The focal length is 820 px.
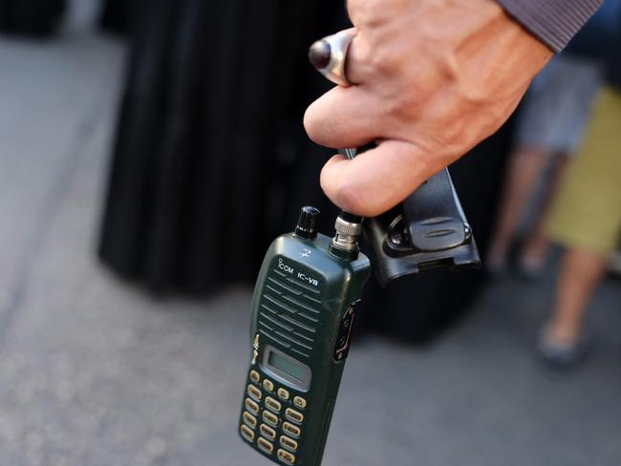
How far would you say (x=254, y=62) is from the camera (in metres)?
2.38

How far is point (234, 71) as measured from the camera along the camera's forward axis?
93.5 inches

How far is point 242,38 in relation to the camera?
2324mm

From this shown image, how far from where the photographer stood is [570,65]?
3066 millimetres

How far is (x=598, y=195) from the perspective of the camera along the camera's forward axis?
8.68 ft

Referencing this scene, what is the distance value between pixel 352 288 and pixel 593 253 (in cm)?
188

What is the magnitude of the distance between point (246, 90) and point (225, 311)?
2.44ft

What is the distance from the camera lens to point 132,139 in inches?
98.5

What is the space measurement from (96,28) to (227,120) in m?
4.23

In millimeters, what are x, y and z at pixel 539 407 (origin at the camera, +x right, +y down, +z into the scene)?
(709, 540, 2555)

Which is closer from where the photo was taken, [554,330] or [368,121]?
[368,121]

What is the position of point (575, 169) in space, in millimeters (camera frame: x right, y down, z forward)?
(856, -205, 2662)

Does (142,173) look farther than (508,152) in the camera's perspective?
No

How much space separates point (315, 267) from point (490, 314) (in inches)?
84.5

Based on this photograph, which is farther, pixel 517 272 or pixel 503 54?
pixel 517 272

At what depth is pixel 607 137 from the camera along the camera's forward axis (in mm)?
2555

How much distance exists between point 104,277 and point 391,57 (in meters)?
2.13

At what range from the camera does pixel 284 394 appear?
1.12 metres

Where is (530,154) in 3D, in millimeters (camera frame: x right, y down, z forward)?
(853, -305, 3191)

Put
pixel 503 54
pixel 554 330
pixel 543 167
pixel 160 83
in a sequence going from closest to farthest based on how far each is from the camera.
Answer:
pixel 503 54, pixel 160 83, pixel 554 330, pixel 543 167

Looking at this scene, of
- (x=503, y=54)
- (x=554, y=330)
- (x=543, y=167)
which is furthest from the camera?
(x=543, y=167)

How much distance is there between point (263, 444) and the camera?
1159mm

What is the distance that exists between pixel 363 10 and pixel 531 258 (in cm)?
276
